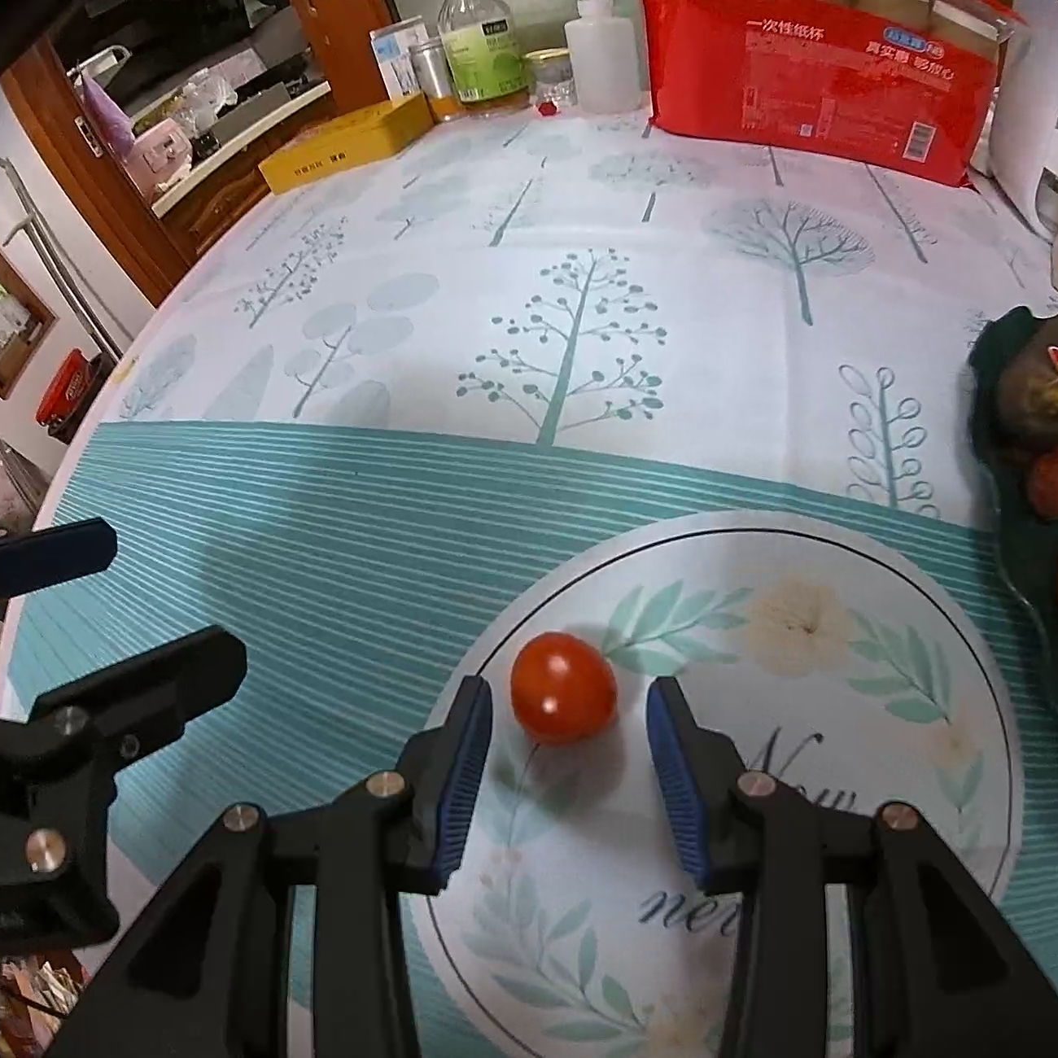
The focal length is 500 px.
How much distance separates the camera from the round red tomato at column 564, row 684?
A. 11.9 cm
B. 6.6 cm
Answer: A
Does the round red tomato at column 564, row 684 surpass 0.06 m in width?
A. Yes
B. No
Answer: B
